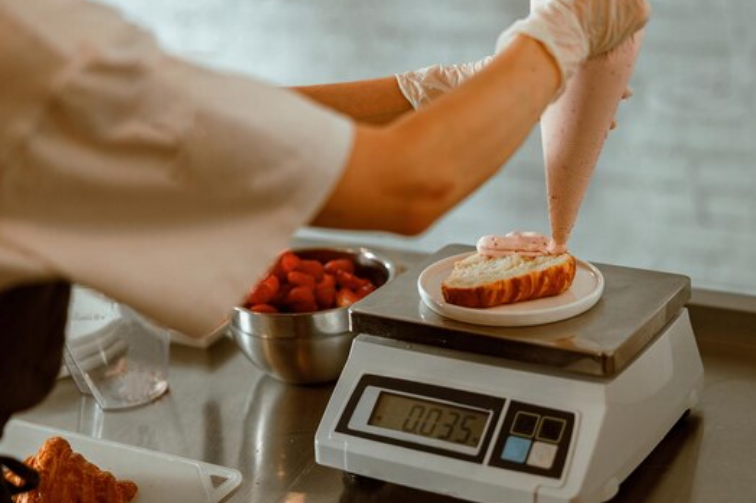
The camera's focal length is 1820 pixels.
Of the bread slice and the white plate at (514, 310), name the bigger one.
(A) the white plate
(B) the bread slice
(A) the white plate
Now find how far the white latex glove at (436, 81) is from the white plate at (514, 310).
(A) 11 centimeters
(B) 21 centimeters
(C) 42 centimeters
(B) 21 centimeters
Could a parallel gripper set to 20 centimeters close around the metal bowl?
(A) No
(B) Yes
(B) Yes
